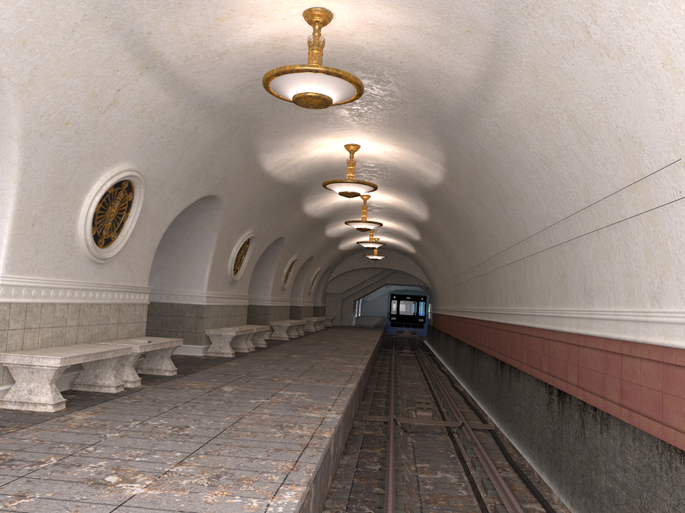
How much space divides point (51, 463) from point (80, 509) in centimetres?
93

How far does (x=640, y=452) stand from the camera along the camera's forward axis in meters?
4.86

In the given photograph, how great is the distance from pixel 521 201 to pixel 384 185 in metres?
6.37

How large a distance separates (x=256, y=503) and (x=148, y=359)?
5.56m

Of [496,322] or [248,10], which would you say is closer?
[248,10]

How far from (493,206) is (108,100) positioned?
582 centimetres

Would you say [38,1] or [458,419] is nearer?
[38,1]

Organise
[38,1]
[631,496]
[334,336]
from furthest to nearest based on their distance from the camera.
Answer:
[334,336] → [631,496] → [38,1]

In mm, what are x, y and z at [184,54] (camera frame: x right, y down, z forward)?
(-1628, -2082, 6104)

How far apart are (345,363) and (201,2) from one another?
768 centimetres

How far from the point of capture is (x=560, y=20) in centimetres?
424

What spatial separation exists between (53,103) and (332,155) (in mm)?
6545

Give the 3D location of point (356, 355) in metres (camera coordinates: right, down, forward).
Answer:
(0.31, 2.26, 13.56)

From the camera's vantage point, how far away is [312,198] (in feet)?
47.6

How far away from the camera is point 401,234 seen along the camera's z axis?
72.3 feet

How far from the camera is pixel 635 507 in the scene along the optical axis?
4909 mm

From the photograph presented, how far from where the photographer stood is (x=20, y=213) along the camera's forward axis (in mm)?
5595

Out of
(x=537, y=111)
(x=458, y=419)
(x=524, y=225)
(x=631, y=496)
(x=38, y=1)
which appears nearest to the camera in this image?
(x=38, y=1)

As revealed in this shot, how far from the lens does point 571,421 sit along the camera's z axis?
6.73 meters

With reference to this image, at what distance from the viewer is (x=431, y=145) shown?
30.6 ft

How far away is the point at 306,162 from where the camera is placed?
1147cm

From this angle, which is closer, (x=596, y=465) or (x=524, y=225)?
(x=596, y=465)

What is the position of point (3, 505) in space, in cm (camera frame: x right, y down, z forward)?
(-174, 129, 305)
